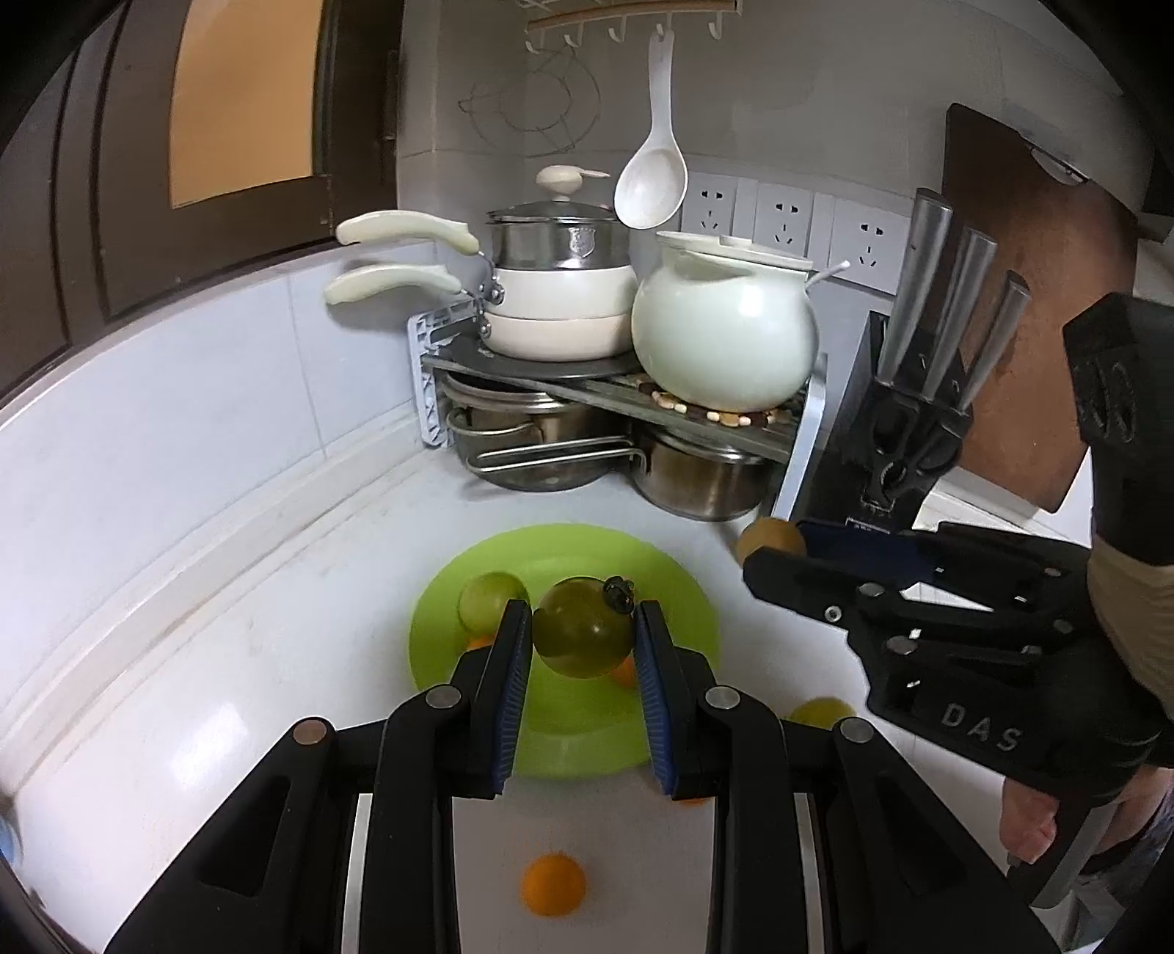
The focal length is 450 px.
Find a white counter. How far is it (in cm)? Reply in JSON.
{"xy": [257, 610], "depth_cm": 31.6}
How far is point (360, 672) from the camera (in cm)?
28.5
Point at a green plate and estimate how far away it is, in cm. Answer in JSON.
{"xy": [665, 588], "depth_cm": 34.9}
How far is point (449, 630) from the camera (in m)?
0.308
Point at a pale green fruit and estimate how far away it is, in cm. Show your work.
Pixel: (489, 599)
Edges: (463, 627), (513, 574)
Size in pixels = √((513 − 463)² + (627 − 574)²) = 73 px
Real size ≈ 5.1 cm
Depth = focal length × real size ÷ size in pixels = 450 × 5.1 ÷ 73 = 31.4 cm
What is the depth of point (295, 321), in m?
0.334
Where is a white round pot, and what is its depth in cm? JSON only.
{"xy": [723, 338], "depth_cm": 29.1}
